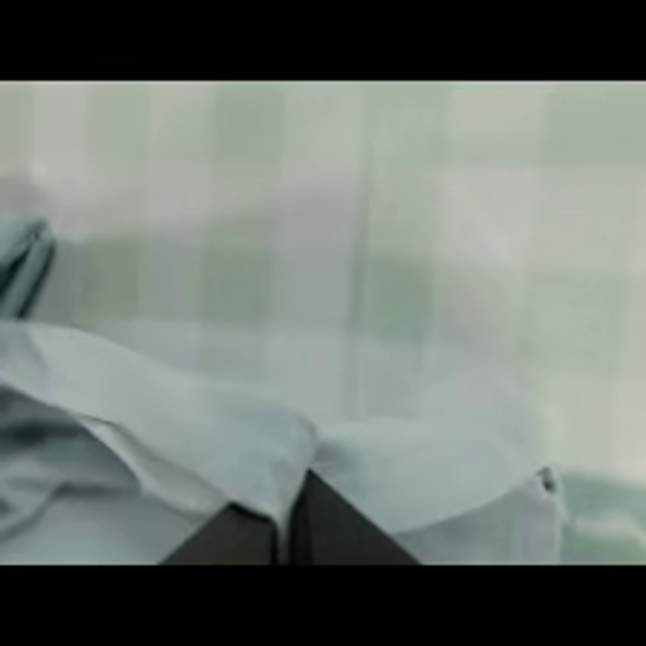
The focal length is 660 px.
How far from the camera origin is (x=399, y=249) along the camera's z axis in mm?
310

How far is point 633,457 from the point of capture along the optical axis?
0.277 metres

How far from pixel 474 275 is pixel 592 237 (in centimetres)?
5.0

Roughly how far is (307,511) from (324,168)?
0.205 meters

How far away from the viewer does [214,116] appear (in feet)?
1.113

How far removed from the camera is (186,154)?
1.140ft

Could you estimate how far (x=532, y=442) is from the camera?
294 millimetres

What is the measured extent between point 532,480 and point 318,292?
0.131m

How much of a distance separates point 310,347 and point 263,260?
50mm

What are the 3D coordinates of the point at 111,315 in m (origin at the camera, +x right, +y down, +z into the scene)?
(-0.097, -0.025, 0.377)

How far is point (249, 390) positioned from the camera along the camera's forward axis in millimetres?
347

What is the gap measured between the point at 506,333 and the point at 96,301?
225 millimetres

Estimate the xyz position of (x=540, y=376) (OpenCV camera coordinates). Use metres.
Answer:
(0.114, 0.008, 0.290)

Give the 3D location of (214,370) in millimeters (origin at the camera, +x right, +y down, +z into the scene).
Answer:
(-35, 6, 355)

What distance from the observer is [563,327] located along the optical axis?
285mm

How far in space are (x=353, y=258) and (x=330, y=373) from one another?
0.190 feet

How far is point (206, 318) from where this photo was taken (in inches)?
13.91

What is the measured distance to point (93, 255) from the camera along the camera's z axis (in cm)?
37.7
